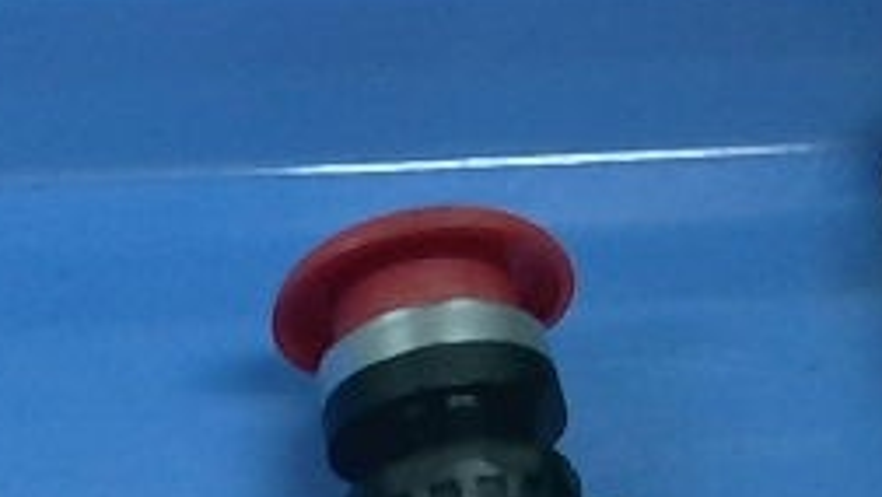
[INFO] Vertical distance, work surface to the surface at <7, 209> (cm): 0
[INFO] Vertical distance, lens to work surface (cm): 18
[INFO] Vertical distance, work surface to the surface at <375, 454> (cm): 3
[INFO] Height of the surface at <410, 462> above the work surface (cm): 3
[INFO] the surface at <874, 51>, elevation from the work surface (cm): 2
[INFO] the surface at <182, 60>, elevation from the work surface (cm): 2
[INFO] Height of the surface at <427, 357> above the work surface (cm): 4
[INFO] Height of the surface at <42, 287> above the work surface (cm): 0
